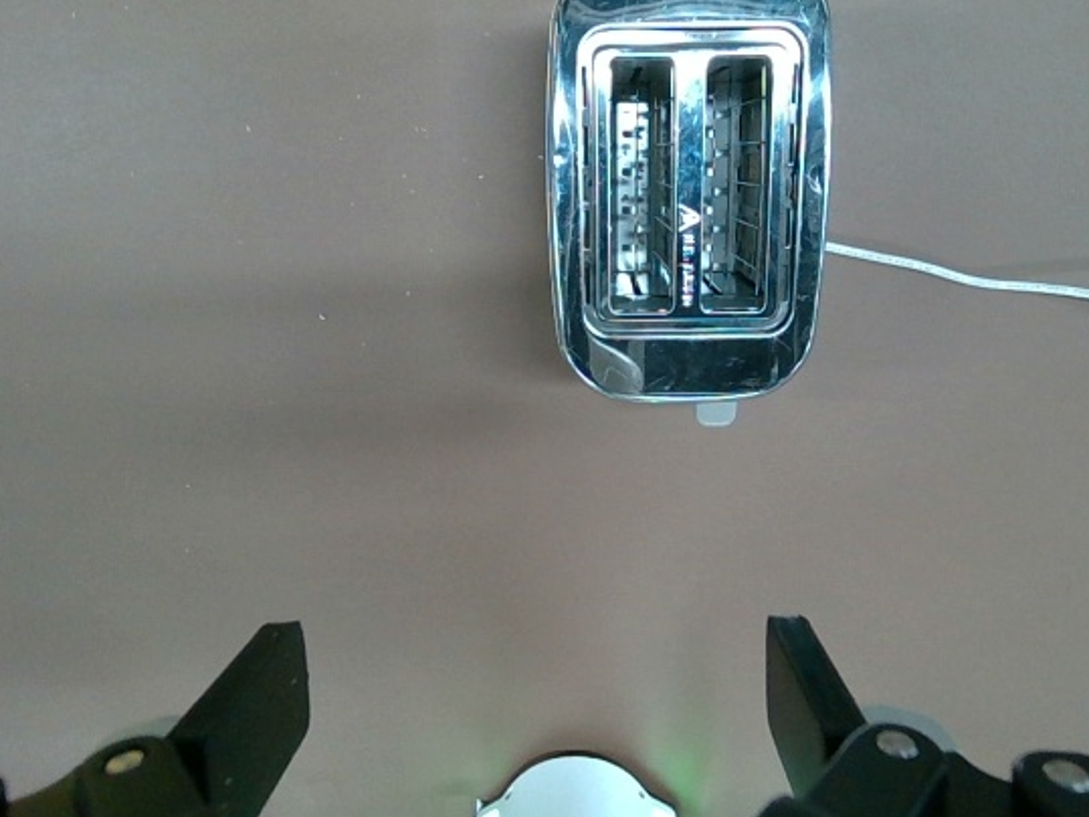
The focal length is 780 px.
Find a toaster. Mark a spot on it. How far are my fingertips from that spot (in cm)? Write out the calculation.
Where the fingertips would meet: pixel (537, 633), depth ≈ 16.4 cm
Toaster: pixel (689, 168), depth ≈ 42.1 cm
Ahead = object depth − fingertip depth = 42.1 − 16.4 = 25.7 cm
Right of the fingertips ≈ 6.5 cm
Down from the fingertips ≈ -15.7 cm
Total distance = √(ahead² + right² + down²) = √(25.7² + 6.5² + (-15.7)²) = 30.8 cm
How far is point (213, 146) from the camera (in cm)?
59.3
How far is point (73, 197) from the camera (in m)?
0.602
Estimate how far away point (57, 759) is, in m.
0.721
